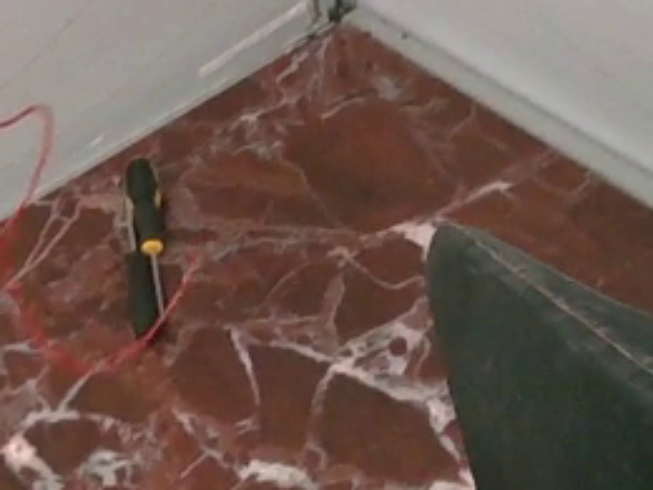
Q: When you look at this photo, can you tell me which of the two, the spot at (197,141) or the spot at (646,275), is positioned farther away from the camera that took it?
A: the spot at (197,141)
Q: Estimate the distance from the camera to the spot at (558,267).
A: 0.646 m
Q: From where the camera stands, is the spot at (182,415) or the spot at (599,428) closer?
A: the spot at (599,428)
Q: Depth to the spot at (136,38), please.
A: 0.782 m
Q: Depth to the spot at (443,33), please.
A: 0.797 m
